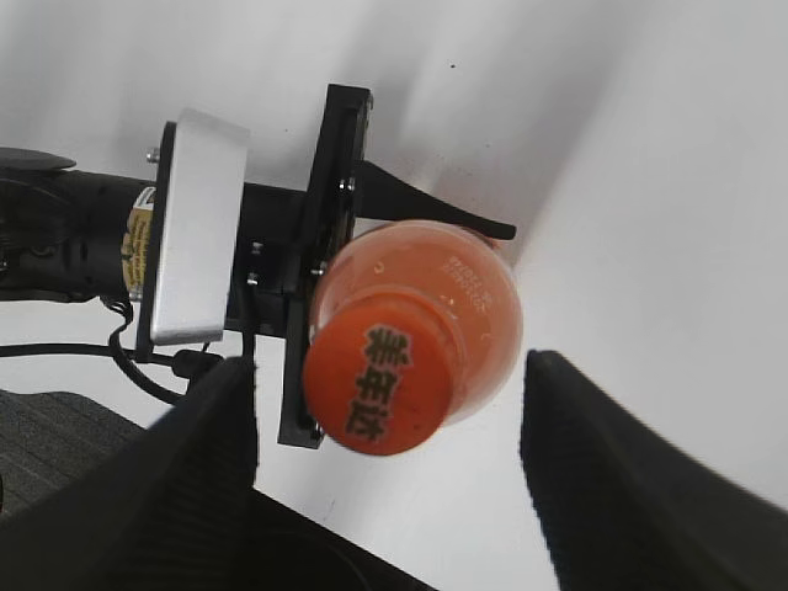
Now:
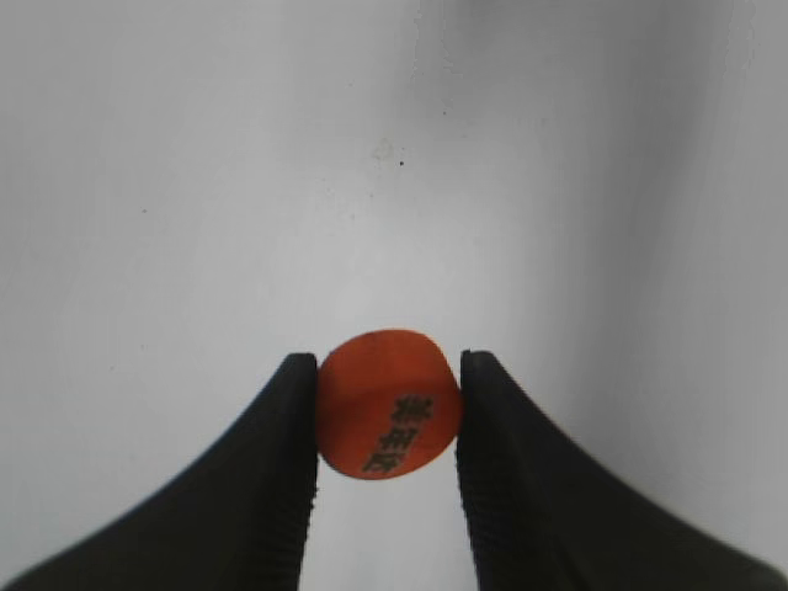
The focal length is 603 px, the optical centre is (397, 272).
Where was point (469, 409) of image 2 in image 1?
on the gripper
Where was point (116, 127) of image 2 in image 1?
[695, 280]
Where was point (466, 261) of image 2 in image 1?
out of view
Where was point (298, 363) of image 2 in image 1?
on the gripper
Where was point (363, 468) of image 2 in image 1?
moved
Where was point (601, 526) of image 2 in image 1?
on the gripper
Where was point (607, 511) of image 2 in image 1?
on the gripper
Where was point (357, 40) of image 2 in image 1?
out of view
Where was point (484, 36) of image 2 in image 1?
out of view
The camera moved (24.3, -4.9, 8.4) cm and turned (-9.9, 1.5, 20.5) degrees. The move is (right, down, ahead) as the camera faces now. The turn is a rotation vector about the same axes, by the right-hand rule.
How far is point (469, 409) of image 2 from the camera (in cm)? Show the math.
Match in image 1: it moves with the camera, so can't triangulate
Depth ≈ 10.3 cm
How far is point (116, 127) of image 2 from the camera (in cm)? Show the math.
Match in image 1: (695, 280)
Lens distortion: small
Corrected for the turn = (695, 280) rotated by (9.9, -1.5, -20.5) degrees = (649, 73)
Shift in x = 649 - 116 = 533 px
Pixels from centre = 649 - 397 = 252 px
Depth = (focal length * move right - pixels from centre * move ahead) / shift = (603 * 24.3 - 252 * 8.4) / 533 = (14652.9 - 2116.8) / 533 = 12536.1 / 533 = 23.5 cm
